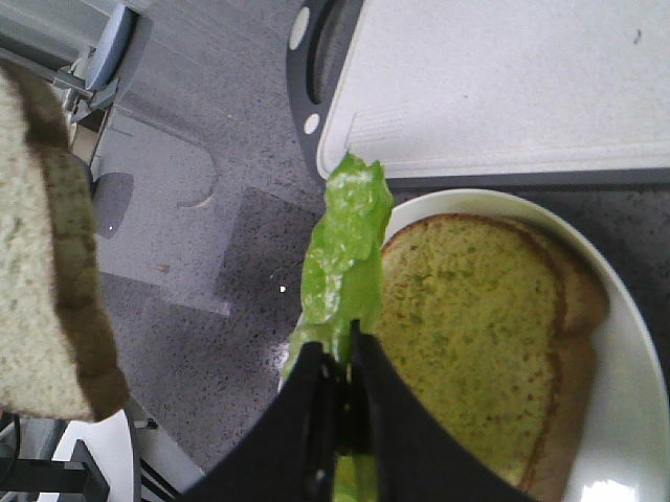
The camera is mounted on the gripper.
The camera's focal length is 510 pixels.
**Question:** Which is more close to camera, the point at (510,82) or the point at (295,166)? Answer in a sentence.
**Answer:** The point at (510,82) is in front.

**Question:** Determine the additional camera distance of the point at (185,435) over the point at (395,218). I need it in centimetres. Tell me briefly.
**Answer:** About 14.3 centimetres.

**Question:** From the camera, how far is the point at (613,439)? I need it in centimetres. Tell me briefly.
**Answer:** Roughly 15.5 centimetres.

**Question:** how much farther is the point at (562,407) compared to the point at (319,484)
I need it in centimetres. Tell me briefly.
**Answer:** by 9.9 centimetres

**Question:** what's the real distance the point at (510,82) to the point at (185,435)
I need it in centimetres. Answer in a sentence.
**Answer:** It comes to 32.8 centimetres.

**Question:** How distant is the point at (395,218) from the point at (295,166)? I need it in centimetres. Tell me briefly.
**Answer:** roughly 15.4 centimetres

